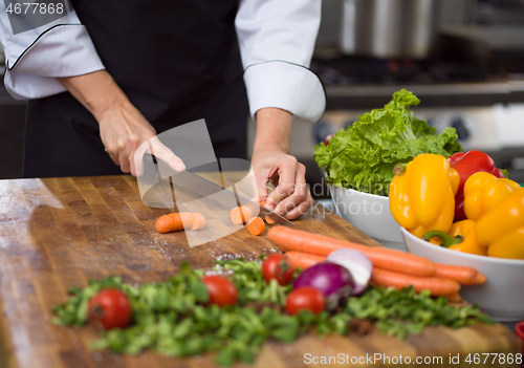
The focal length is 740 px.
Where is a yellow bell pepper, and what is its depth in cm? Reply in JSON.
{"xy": [424, 194], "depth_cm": 77.7}
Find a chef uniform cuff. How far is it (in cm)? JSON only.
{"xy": [50, 62], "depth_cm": 102.2}
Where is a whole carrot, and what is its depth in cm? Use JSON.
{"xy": [332, 243], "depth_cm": 78.4}
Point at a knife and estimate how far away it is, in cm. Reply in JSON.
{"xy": [224, 192], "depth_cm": 99.5}
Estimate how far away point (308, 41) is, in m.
1.126
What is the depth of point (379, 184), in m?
0.905
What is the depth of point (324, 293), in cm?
68.6
